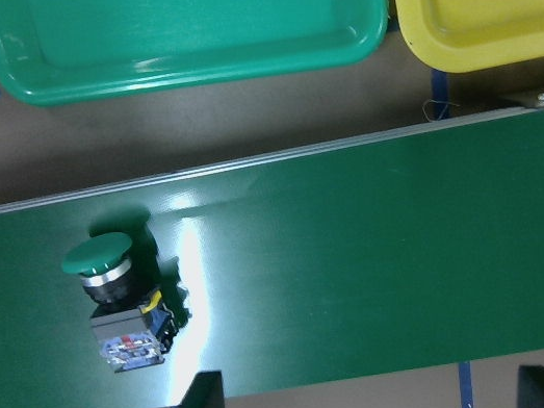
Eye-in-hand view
Relative to the gripper, the green button is on the left.
In camera coordinates, the green button has a depth of 0.27 meters.
